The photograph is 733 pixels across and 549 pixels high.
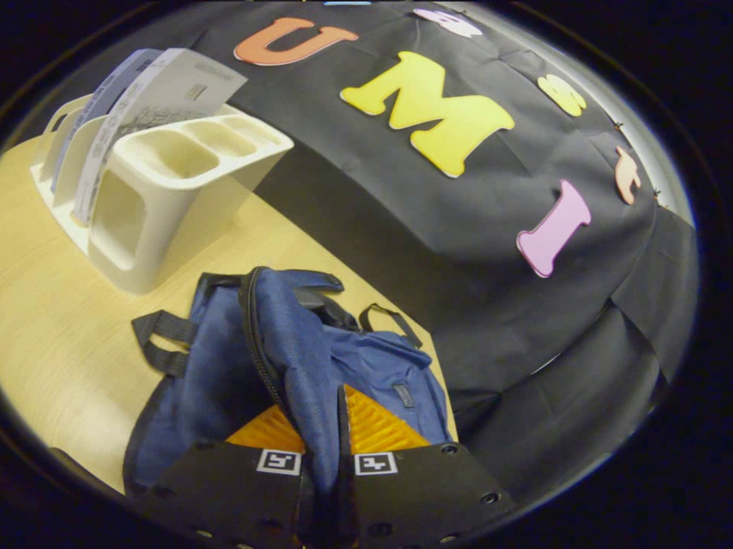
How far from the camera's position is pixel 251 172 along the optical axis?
0.218 metres

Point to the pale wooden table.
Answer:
(48,335)

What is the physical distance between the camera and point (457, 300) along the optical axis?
0.639 metres

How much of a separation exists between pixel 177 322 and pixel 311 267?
1.091 feet

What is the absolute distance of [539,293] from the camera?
59.7 centimetres

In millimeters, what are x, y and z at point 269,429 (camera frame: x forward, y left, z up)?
(79, 38, -73)

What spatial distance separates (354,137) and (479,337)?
680mm

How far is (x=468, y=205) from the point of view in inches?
21.46

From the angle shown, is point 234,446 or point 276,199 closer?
point 234,446

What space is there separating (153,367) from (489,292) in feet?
2.298

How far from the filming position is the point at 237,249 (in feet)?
1.130

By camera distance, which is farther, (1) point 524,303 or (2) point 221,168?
(1) point 524,303

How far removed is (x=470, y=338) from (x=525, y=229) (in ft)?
1.243

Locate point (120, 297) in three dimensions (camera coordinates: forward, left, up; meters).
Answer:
(0.145, 0.223, -0.017)

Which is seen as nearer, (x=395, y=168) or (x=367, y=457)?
(x=367, y=457)

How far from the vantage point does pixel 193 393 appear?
0.129 metres

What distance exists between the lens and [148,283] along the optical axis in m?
0.166

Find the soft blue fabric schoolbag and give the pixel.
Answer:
[238, 374]

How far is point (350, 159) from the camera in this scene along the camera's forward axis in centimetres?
51.8
